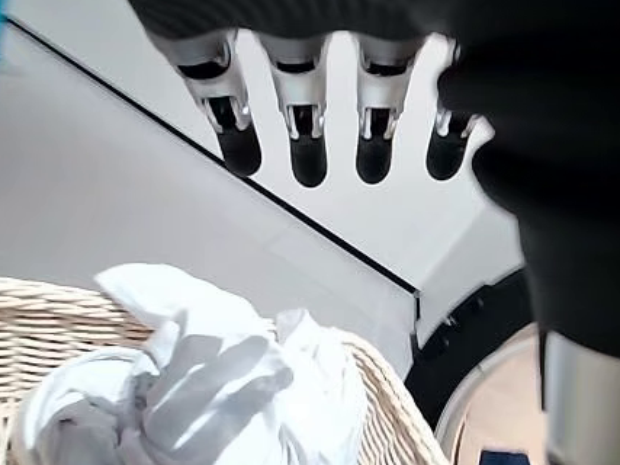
In the comparison between pixel column 0, row 103 and pixel column 556, row 420, the closer to the camera is pixel column 556, row 420.
Pixel column 325, row 377 has a depth from the camera of 11.4in.
In camera coordinates, pixel column 567, row 87 has a depth of 1.9in.
The distance from pixel column 325, row 377 to pixel column 211, row 12 is 9.8in.
